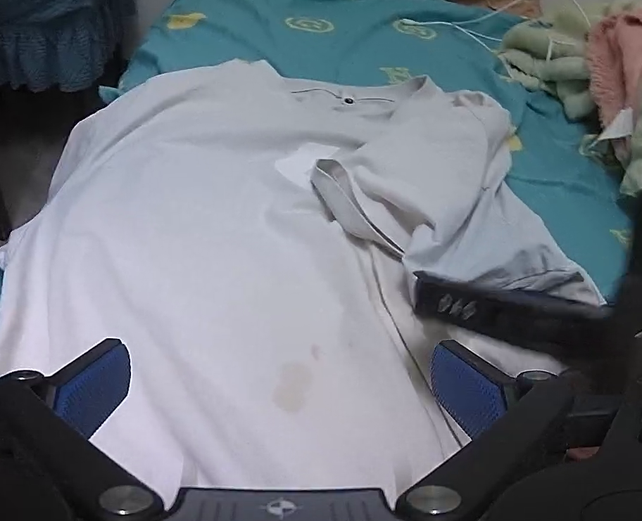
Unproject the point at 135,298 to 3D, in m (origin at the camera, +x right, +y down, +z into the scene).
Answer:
(-0.111, 0.024, 0.303)

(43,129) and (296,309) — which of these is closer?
(296,309)

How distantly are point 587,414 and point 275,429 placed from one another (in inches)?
7.85

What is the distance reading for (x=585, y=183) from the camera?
532 millimetres

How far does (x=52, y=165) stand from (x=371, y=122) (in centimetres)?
86.1

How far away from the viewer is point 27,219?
0.931m

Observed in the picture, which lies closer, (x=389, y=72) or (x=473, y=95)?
(x=473, y=95)

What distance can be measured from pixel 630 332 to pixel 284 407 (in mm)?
178

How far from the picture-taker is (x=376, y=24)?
0.774 metres

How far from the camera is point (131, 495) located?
6.2 cm

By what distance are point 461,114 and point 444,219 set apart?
0.140 meters

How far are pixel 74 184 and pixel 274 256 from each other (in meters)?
0.174

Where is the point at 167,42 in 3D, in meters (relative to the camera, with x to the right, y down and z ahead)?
(-0.207, -0.297, 0.651)

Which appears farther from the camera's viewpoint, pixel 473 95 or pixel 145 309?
pixel 473 95

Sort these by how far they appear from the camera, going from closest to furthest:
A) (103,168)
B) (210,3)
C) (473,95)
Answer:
(103,168) → (473,95) → (210,3)

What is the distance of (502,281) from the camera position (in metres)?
0.343

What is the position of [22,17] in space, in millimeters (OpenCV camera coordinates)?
(-564, -456, 802)

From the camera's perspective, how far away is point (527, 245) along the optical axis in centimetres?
37.0

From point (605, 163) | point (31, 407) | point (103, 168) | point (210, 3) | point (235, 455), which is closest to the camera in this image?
point (31, 407)

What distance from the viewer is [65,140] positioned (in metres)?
1.126

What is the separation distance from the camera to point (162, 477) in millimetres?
229

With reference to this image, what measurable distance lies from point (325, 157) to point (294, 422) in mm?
245

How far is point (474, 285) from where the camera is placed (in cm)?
22.9
